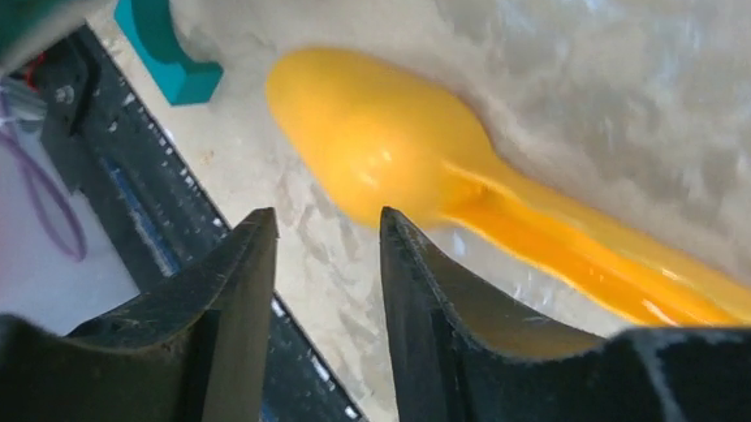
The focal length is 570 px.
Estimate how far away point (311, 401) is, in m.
0.297
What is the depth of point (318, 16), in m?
0.259
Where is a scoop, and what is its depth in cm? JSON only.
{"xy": [389, 138], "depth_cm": 20.0}
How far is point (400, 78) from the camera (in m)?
0.223
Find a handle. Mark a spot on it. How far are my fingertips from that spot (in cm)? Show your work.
Where the fingertips would meet: pixel (322, 252), depth ≈ 14.8 cm
Handle: pixel (642, 280), depth ≈ 16.8 cm
Forward = object depth − fingertip depth = 16.8 − 14.8 = 2.0 cm
Right of the fingertips ≈ 9.6 cm
Down from the fingertips ≈ 1.2 cm
Straight-line distance = √(forward² + right² + down²) = √(2.0² + 9.6² + 1.2²) = 9.9 cm
